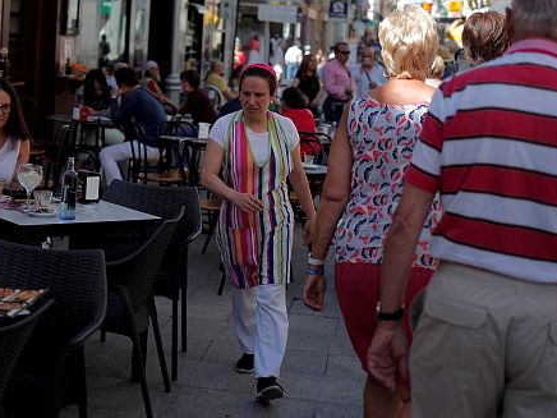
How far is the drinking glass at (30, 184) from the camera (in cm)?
696.5
